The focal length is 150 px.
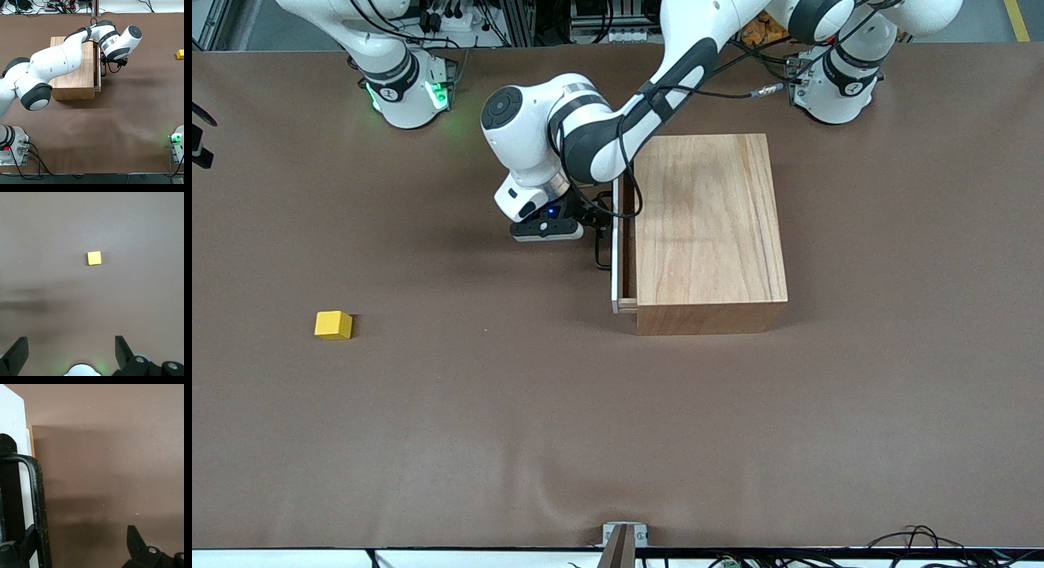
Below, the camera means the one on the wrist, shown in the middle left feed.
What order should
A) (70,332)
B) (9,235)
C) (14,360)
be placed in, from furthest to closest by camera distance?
(70,332), (9,235), (14,360)

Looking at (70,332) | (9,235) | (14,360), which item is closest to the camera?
(14,360)

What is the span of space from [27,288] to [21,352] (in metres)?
0.57

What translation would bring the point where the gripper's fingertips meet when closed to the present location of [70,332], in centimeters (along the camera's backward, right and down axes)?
(-53.6, -8.1, 16.8)

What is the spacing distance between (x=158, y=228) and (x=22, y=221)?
0.57 metres

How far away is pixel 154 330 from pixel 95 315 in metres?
0.29

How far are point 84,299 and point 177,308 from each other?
0.42m

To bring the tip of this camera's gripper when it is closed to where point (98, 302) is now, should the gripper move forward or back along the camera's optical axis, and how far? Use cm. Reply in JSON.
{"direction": "forward", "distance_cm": 51.6}

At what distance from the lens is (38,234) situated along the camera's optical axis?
61.1cm

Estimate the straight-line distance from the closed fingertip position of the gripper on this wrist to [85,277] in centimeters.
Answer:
50.0

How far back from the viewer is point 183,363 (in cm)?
75.5

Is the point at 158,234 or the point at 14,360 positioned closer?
the point at 14,360

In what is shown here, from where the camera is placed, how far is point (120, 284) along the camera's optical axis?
0.67 metres

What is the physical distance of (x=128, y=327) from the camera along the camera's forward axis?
2.317 ft

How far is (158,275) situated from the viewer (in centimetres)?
66.8

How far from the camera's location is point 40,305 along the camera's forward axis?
668 mm

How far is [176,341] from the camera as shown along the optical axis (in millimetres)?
731

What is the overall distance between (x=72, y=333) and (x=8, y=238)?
51.5 cm

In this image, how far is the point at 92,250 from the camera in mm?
635

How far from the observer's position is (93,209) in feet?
1.99

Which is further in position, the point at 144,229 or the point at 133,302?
the point at 133,302

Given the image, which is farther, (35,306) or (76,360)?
(76,360)

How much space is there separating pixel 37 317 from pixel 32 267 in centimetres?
23.5

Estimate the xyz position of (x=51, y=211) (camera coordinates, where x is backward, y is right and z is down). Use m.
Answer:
(-0.598, -0.167, -0.298)

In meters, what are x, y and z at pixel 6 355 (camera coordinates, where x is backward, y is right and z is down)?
(-0.110, -0.066, 0.056)

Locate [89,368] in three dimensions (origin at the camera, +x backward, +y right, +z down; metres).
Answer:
(-0.726, -0.011, 0.415)

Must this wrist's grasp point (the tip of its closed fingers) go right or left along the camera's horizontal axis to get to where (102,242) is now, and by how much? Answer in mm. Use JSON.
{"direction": "right", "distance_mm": 64}
